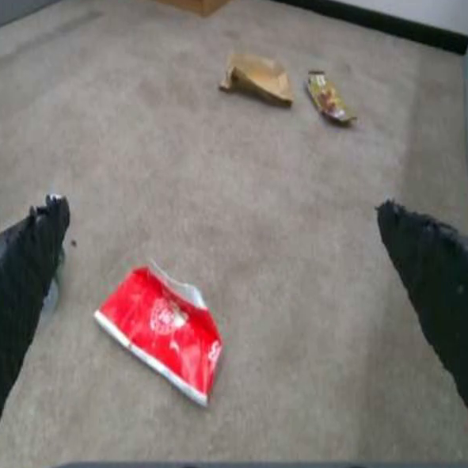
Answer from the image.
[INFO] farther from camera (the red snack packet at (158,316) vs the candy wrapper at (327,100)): candy wrapper
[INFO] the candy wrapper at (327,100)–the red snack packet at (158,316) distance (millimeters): 685
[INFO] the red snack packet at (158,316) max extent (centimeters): 15.0
